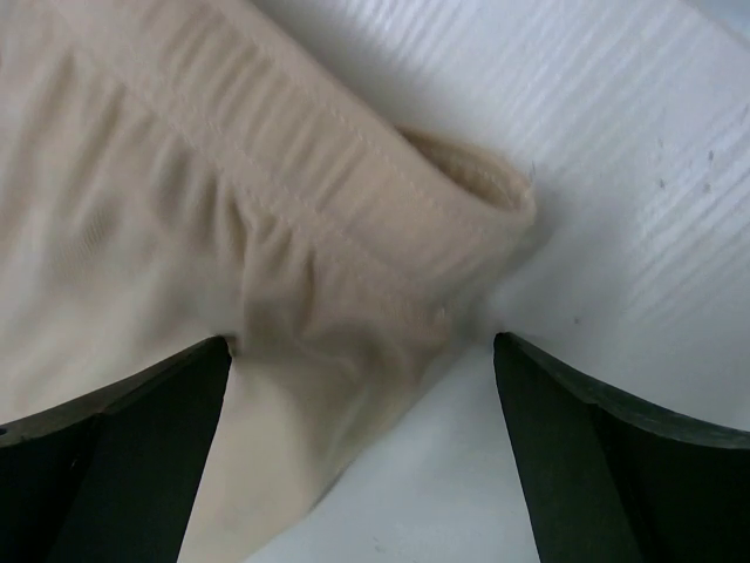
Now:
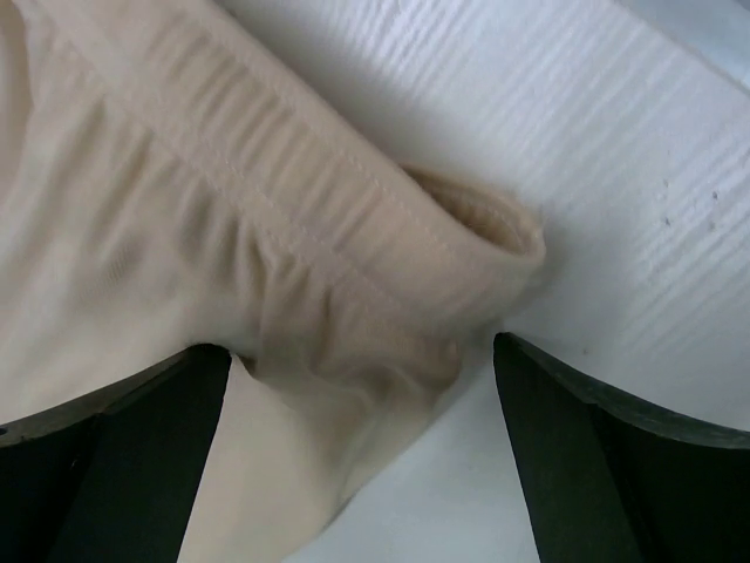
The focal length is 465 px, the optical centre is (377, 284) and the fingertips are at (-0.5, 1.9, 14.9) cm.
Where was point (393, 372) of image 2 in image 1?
[380, 340]
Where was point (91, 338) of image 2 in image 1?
[69, 310]
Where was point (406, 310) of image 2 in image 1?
[392, 272]
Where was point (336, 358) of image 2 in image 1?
[321, 325]
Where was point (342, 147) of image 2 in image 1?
[324, 98]
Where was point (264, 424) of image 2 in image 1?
[252, 399]
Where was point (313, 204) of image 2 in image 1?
[294, 160]
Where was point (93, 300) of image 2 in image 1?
[68, 269]
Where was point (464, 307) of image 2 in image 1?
[452, 267]
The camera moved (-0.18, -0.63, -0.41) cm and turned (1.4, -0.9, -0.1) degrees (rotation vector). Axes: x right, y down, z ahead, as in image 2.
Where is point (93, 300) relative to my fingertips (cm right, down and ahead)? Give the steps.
Match in image 1: (68, 269)
Lens distortion: small, but the shift is too small to rely on once the turn is undone
Estimated depth ≈ 17.8 cm
Right of the camera = (x - centre x) × depth / focal length = (93 - 377) × 17.8 / 465 = -10.9 cm
Down from the camera = (y - centre y) × depth / focal length = (300 - 284) × 17.8 / 465 = 0.6 cm
Offset = (right, down, depth) - fingertips = (-10.9, 0.6, 17.8) - (-0.5, 1.9, 14.9) = (-10.4, -1.3, 2.9) cm
Between the fingers? no
